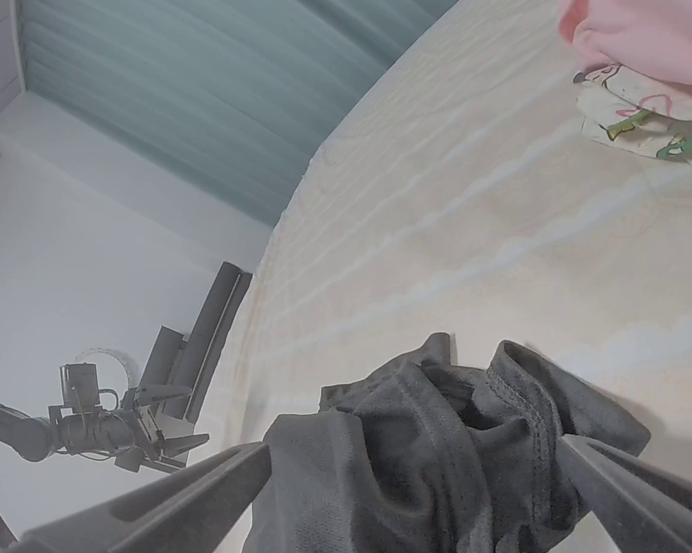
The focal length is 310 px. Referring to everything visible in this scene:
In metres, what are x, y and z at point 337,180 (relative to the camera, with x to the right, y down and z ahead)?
(-0.022, -0.220, 0.713)

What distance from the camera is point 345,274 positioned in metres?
0.388

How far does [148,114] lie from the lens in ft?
6.240

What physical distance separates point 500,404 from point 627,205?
11.4 cm

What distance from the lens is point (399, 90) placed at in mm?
663

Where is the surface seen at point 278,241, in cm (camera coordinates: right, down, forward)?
(-22.5, -11.5, 104.9)

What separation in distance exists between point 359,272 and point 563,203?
230 millimetres

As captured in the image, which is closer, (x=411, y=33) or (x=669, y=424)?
(x=669, y=424)

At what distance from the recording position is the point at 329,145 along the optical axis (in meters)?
1.203

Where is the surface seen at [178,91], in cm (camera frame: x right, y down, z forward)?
(-106.4, -111.7, 170.5)

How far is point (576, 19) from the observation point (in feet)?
0.426

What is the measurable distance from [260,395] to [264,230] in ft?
7.636

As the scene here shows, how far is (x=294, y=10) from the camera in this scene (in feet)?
3.863

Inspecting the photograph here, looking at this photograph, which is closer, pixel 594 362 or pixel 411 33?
pixel 594 362

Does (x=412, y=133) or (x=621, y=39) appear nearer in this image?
(x=621, y=39)

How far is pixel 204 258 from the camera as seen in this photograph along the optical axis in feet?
8.001

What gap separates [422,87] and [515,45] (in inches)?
9.81

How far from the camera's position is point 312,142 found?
183.0 centimetres

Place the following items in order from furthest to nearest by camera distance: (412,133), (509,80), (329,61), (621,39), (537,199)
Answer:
1. (329,61)
2. (412,133)
3. (509,80)
4. (537,199)
5. (621,39)

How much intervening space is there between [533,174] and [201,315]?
242.8cm

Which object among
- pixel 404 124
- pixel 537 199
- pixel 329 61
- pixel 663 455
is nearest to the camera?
pixel 663 455

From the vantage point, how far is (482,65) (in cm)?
33.4

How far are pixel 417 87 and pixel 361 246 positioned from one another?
379 millimetres
